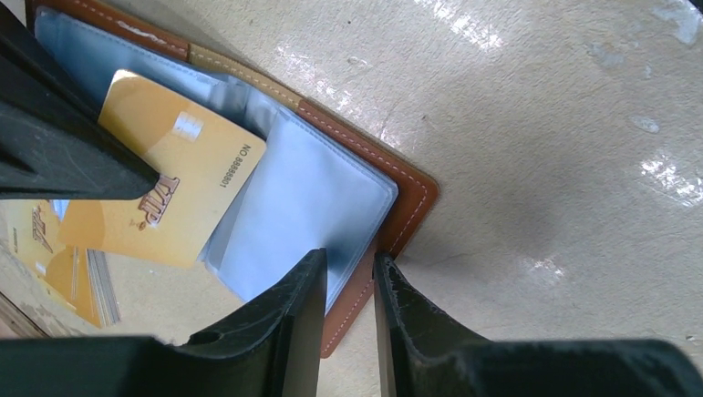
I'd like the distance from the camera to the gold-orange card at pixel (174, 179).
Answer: Around 15.4 cm.
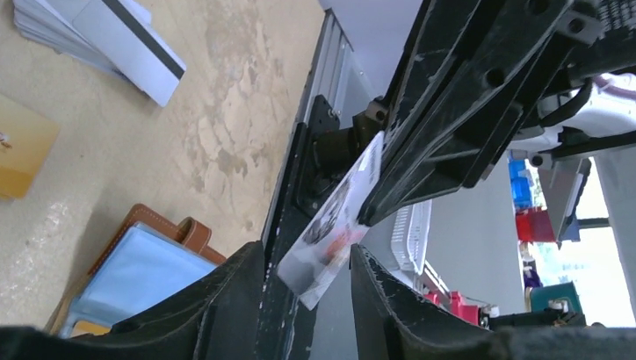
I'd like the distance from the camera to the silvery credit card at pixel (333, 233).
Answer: Around 15.0 cm.
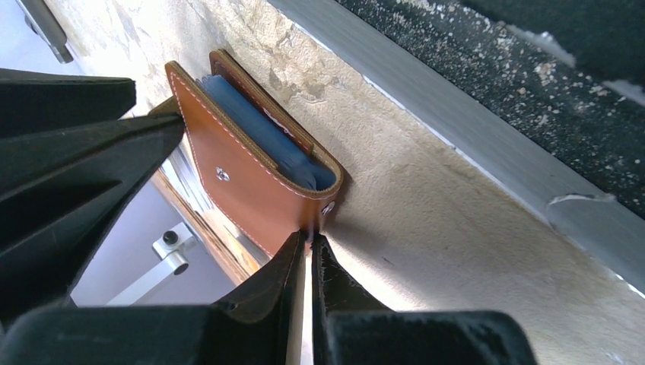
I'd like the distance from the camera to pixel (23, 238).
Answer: Around 10.0 cm.
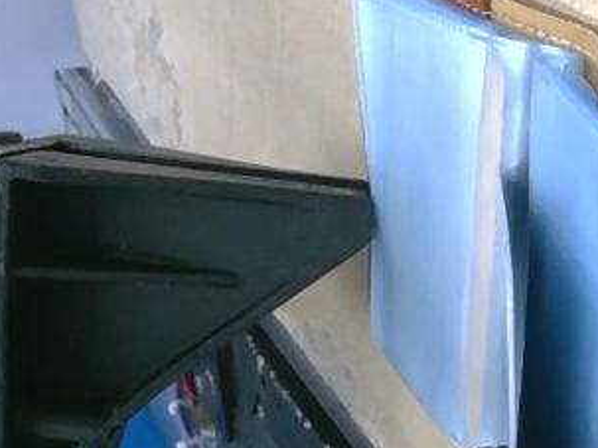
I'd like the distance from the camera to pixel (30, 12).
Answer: Around 72.9 cm.
